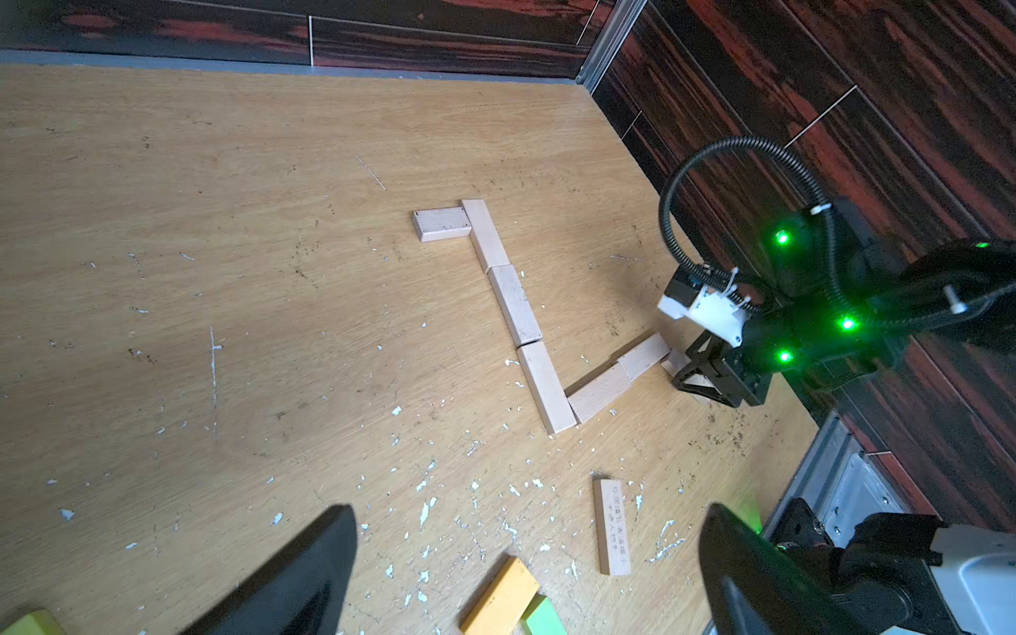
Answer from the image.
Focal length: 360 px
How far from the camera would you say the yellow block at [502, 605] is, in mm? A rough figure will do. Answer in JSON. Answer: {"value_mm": 270}
